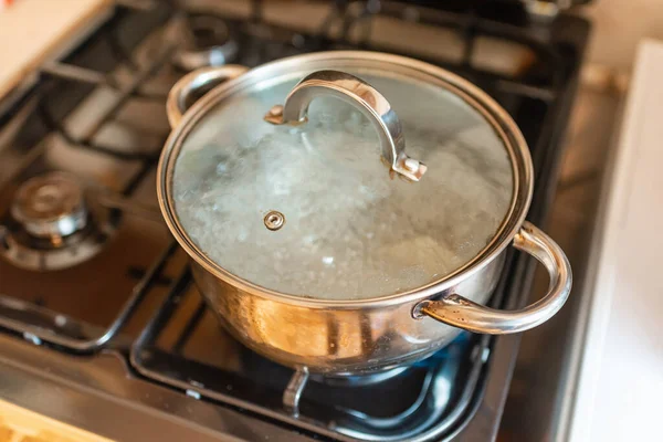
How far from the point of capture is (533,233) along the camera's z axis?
473 millimetres

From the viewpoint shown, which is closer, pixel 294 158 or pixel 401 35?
pixel 294 158

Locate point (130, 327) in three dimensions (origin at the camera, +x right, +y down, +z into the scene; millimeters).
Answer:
(-203, 108, 640)

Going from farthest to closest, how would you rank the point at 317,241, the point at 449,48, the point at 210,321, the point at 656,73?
the point at 449,48 → the point at 656,73 → the point at 210,321 → the point at 317,241

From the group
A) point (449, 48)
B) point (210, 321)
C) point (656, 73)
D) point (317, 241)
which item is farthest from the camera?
point (449, 48)

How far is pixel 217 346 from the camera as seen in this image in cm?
61

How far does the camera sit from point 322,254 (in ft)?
1.61

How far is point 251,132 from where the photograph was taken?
1.92ft

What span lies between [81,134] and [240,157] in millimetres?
361

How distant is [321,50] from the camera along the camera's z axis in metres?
0.87

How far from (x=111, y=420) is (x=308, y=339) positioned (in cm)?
19

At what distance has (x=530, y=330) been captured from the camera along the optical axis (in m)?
0.72

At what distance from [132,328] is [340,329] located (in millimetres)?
283

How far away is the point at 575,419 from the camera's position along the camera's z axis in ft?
1.69

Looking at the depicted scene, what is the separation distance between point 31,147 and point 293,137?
407mm

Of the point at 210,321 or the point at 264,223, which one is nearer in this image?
the point at 264,223

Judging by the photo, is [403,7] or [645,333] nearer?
[645,333]

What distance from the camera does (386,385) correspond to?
1.91ft

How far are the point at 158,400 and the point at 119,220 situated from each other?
0.27 meters

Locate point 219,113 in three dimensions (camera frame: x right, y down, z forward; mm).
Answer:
(-107, -102, 602)

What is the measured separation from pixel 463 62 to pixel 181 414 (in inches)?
23.4

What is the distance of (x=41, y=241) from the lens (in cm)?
69

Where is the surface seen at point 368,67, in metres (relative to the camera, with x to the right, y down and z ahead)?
(0.04, -0.15, 0.64)
